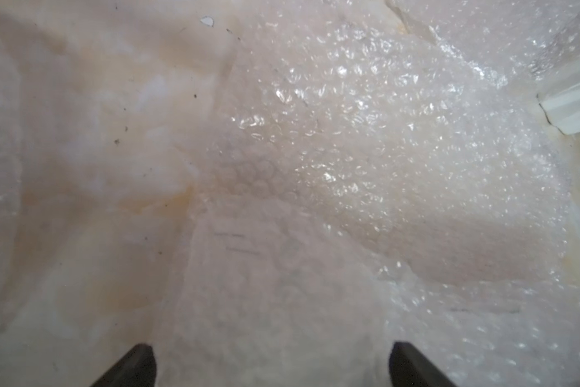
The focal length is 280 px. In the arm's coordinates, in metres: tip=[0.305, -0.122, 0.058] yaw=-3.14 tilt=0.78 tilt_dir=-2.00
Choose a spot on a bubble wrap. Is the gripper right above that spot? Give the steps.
Bubble wrap: at (358, 124)
Spot straight below the gripper: (231, 330)
Error right in the picture ≈ 0.081 m
Error up in the picture ≈ 0.115 m
Picture right, in the arm's axes = (cos(yaw), sin(yaw)) = (cos(-3.14), sin(-3.14)) = (-1.000, -0.002)
Picture up, in the arm's axes = (-sin(yaw), cos(yaw)) = (0.002, -1.000)
Move = error right * picture right + error up * picture up = 0.081 * (-1.000, -0.002) + 0.115 * (0.002, -1.000) = (-0.081, -0.115) m
Target = tip + move = (0.305, -0.122) + (-0.081, -0.115) = (0.224, -0.237) m
Length of the move = sqrt((-0.081)^2 + (-0.115)^2) = 0.141 m
Lined up (within 0.02 m)? 0.141 >= 0.02, so no
